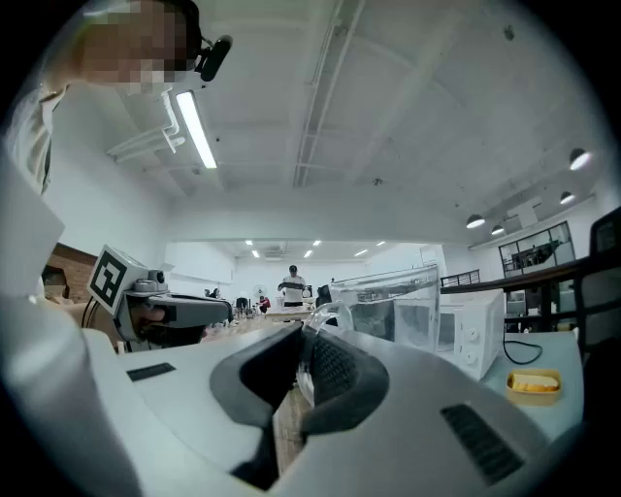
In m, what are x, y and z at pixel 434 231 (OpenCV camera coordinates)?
(4.269, -0.558, 4.097)

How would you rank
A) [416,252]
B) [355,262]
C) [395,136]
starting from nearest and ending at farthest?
[395,136] < [416,252] < [355,262]

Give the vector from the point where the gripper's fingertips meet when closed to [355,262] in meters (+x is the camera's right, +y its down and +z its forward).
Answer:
(2.487, 0.729, 7.455)

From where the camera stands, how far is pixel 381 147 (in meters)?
2.490

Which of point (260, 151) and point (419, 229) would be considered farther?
point (419, 229)

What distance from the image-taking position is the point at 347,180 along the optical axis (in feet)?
11.232

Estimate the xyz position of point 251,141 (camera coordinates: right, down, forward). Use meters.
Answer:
(-1.000, -1.872, 2.149)

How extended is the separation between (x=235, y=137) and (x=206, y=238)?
2.066 meters

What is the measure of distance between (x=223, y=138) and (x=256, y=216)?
1661mm

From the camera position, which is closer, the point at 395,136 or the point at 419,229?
the point at 395,136

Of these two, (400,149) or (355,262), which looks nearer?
(400,149)

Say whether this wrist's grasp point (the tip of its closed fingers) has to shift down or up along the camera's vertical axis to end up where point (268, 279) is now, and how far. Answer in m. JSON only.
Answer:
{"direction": "down", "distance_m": 1.455}

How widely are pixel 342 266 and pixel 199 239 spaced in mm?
6265

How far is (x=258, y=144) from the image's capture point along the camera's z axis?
7.306 ft

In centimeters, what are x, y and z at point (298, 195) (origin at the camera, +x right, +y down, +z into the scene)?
(-24.5, -122.2, 331.2)

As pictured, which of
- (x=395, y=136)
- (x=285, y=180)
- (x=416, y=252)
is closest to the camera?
(x=395, y=136)

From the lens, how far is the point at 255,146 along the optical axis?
7.403 feet

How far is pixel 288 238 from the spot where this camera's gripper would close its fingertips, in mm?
3041

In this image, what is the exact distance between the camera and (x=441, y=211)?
423.7 cm

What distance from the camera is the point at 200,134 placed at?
4.259 feet

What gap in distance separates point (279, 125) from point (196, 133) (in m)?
1.268

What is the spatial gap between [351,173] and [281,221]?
2.010 m

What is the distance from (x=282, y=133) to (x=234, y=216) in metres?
1.934

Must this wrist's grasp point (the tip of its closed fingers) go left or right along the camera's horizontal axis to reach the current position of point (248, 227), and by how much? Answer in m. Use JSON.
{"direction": "left", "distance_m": 1.266}

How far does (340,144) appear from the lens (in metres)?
2.455

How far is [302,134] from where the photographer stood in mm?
2091

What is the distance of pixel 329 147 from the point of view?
8.244ft
